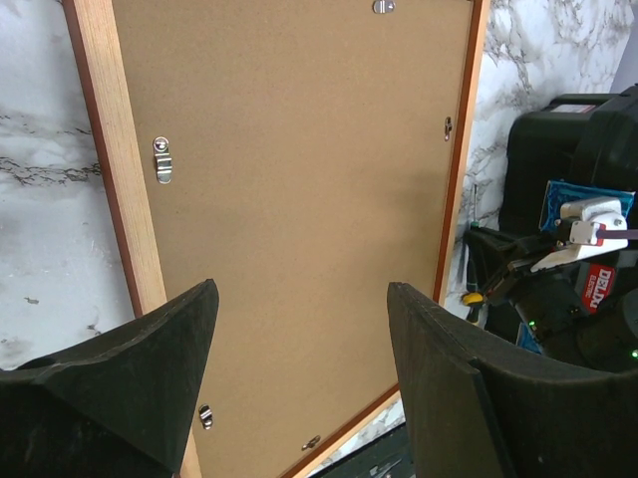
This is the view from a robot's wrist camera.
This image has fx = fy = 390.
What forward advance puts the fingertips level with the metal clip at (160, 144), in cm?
8.5 centimeters
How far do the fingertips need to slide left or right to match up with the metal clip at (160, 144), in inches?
3.0 inches left
